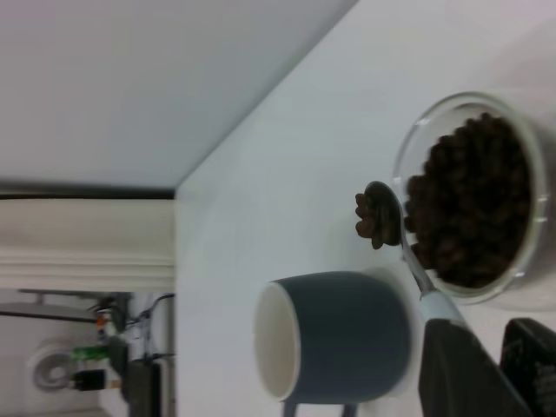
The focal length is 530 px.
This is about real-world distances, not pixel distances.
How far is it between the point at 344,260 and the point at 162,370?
101.5 cm

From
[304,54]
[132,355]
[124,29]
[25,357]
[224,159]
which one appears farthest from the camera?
[25,357]

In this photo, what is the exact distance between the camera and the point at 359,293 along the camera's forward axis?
351 mm

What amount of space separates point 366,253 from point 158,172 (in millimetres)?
540

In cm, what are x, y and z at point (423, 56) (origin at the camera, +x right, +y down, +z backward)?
(10.1, -10.5, -35.7)

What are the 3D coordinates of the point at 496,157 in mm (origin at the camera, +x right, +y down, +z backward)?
(88, -22, -211)

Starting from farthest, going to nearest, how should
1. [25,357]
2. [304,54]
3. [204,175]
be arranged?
[25,357]
[204,175]
[304,54]

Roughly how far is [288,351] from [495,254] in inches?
7.68

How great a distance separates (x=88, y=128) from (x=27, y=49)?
0.624 feet

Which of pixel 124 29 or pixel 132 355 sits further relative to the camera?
pixel 132 355

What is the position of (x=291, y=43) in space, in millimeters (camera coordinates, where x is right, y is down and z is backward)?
(17, -161, -502)

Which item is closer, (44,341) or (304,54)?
(304,54)

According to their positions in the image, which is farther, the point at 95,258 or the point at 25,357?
the point at 25,357

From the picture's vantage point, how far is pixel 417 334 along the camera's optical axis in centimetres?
35.2

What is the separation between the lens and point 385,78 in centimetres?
39.5

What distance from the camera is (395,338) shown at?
349mm

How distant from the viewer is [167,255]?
0.94 metres

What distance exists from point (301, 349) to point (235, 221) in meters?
0.37

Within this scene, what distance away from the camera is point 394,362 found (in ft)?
1.15

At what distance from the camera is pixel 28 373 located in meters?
2.49

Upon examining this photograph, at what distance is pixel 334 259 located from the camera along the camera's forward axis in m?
0.45

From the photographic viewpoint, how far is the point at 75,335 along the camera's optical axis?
8.452ft

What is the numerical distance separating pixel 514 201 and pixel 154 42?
1.280ft
